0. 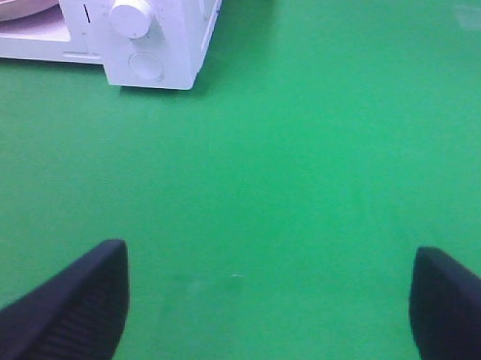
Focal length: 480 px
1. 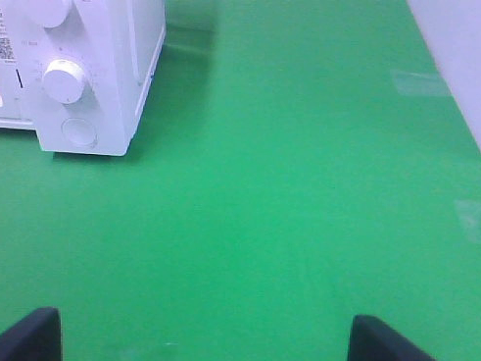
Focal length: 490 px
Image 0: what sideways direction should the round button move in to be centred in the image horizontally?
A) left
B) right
B
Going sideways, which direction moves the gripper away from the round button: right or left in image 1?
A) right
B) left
A
